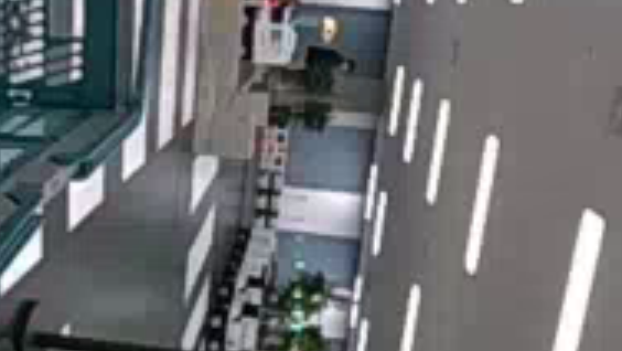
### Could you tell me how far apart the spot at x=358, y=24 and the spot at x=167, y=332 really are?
22.9 feet

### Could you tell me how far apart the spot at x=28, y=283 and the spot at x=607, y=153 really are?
10.4 feet

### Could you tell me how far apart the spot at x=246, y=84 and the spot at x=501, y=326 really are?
16.9 feet

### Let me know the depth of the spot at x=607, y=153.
13.8 feet

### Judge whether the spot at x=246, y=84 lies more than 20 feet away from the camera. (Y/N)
Y

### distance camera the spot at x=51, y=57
1.6 feet

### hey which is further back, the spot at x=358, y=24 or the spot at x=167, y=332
the spot at x=358, y=24

